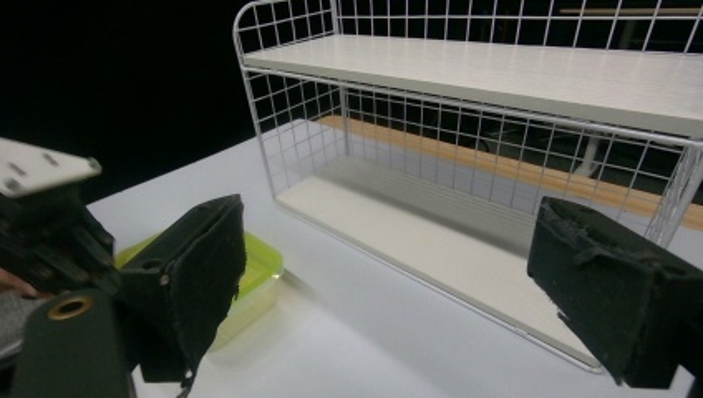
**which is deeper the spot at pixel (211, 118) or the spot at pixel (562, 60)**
the spot at pixel (211, 118)

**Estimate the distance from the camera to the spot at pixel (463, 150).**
about 23.6 inches

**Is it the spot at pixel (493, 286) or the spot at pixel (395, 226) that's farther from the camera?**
the spot at pixel (395, 226)

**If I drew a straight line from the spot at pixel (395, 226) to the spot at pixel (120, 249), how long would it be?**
about 13.4 inches

